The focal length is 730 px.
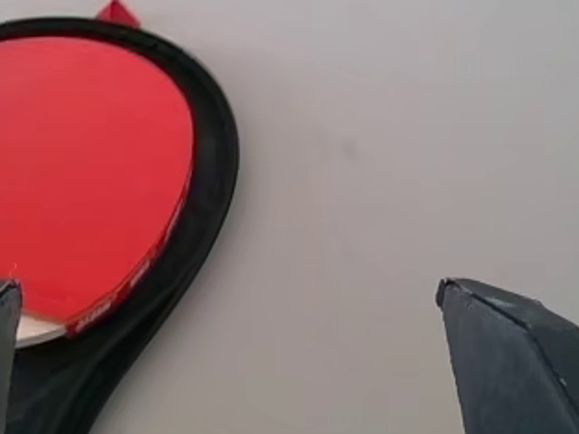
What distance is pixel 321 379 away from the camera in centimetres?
23.6

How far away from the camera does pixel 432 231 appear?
0.276m

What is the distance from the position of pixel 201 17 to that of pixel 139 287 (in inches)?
6.53

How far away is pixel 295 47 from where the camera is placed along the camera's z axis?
0.343 m

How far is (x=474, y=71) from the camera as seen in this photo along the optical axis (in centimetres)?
33.3

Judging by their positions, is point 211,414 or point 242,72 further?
point 242,72

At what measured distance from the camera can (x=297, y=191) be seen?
28.7 cm

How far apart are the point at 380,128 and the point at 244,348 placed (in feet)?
0.382

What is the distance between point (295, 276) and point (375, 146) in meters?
0.072

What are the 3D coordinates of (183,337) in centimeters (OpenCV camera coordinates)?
(-3.6, 4.1, 24.4)

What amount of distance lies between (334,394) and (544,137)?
5.61 inches

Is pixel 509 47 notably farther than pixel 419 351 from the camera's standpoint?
Yes

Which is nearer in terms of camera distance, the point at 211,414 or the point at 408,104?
the point at 211,414

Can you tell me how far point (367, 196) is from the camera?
286 millimetres

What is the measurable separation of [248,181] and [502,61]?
5.06 inches

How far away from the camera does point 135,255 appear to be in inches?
9.72

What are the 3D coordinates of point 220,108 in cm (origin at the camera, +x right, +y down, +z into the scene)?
(-2.9, -4.4, 29.9)

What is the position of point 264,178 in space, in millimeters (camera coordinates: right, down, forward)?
(-10, -15, 291)

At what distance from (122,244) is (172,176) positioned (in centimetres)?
3.6

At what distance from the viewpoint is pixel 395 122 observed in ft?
1.024

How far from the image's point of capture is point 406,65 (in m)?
0.336
